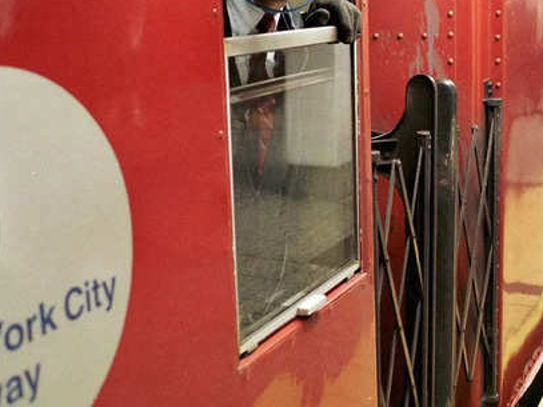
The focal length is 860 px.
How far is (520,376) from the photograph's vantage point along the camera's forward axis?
3611 mm

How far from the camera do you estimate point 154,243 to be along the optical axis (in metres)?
1.36

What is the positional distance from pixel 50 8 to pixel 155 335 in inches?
21.0

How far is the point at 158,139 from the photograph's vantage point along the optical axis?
1347 millimetres

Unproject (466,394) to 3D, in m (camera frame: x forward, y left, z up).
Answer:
(3.27, -0.74, -0.72)

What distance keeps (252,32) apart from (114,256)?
0.73 meters

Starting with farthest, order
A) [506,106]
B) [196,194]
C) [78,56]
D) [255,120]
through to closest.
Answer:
[506,106], [255,120], [196,194], [78,56]

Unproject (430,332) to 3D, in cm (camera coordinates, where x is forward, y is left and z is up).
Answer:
(276, -51, -41)

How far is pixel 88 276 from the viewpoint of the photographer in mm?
1232

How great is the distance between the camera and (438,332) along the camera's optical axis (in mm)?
2800

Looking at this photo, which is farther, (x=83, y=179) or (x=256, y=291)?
(x=256, y=291)

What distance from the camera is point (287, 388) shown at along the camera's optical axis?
181 centimetres

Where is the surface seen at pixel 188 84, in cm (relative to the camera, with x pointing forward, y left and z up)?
(141, 13, 19)

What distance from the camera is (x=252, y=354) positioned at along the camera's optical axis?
169 centimetres

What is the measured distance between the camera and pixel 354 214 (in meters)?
2.13

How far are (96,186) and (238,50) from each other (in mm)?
472

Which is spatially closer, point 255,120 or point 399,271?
point 255,120

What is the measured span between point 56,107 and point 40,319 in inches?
10.8

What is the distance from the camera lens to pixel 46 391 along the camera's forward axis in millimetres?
1182

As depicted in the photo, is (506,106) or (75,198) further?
(506,106)

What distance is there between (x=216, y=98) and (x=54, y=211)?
42 centimetres

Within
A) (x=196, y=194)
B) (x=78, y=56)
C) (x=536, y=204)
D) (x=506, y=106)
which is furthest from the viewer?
(x=536, y=204)

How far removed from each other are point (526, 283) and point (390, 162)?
1.33 meters
